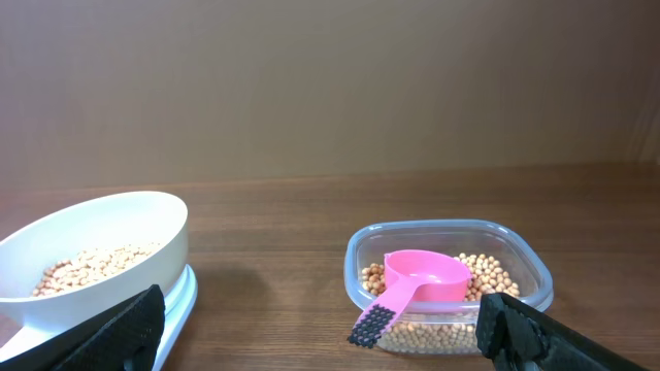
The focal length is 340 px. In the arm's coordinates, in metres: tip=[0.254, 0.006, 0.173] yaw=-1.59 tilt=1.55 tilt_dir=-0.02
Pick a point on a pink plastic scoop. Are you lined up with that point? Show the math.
Pink plastic scoop: at (436, 268)
Going straight down, the gripper lands: below the picture
Error right in the picture ≈ 0.094 m
Error up in the picture ≈ 0.184 m
Picture right, in the arm's axes = (cos(yaw), sin(yaw)) = (cos(-1.59), sin(-1.59)) = (-0.019, -1.000)
Picture up, in the arm's axes = (-sin(yaw), cos(yaw)) = (1.000, -0.019)
Move = error right · picture right + error up · picture up = 0.094 · (-0.019, -1.000) + 0.184 · (1.000, -0.019) = (0.182, -0.097) m
Target = tip + move = (0.254, 0.006) + (0.182, -0.097) = (0.436, -0.091) m
Length of the move = √(0.182² + (-0.097)²) = 0.206 m
Lined up (within 0.02 m)? 0.206 ≥ 0.02, so no
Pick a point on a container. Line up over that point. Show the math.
Container: at (431, 330)
Going straight down, the gripper lands: below the picture
Error right in the picture ≈ 0.070 m
Error up in the picture ≈ 0.113 m
Picture right, in the arm's axes = (cos(yaw), sin(yaw)) = (cos(-1.59), sin(-1.59)) = (-0.019, -1.000)
Picture up, in the arm's axes = (-sin(yaw), cos(yaw)) = (1.000, -0.019)
Move = error right · picture right + error up · picture up = 0.070 · (-0.019, -1.000) + 0.113 · (1.000, -0.019) = (0.112, -0.072) m
Target = tip + move = (0.254, 0.006) + (0.112, -0.072) = (0.366, -0.066) m
Length of the move = √(0.112² + (-0.072)²) = 0.133 m
Lined up before moving (within 0.02 m)? 0.133 ≥ 0.02, so no
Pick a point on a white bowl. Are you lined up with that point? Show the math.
White bowl: at (134, 217)
Going straight down, the gripper lands: below the picture
Error right in the picture ≈ -0.228 m
Error up in the picture ≈ 0.254 m
Picture right, in the arm's axes = (cos(yaw), sin(yaw)) = (cos(-1.59), sin(-1.59)) = (-0.019, -1.000)
Picture up, in the arm's axes = (-sin(yaw), cos(yaw)) = (1.000, -0.019)
Move = error right · picture right + error up · picture up = -0.228 · (-0.019, -1.000) + 0.254 · (1.000, -0.019) = (0.258, 0.223) m
Target = tip + move = (0.254, 0.006) + (0.258, 0.223) = (0.512, 0.229) m
Length of the move = √(0.258² + 0.223²) = 0.341 m
Lined up (within 0.02 m)? 0.341 ≥ 0.02, so no
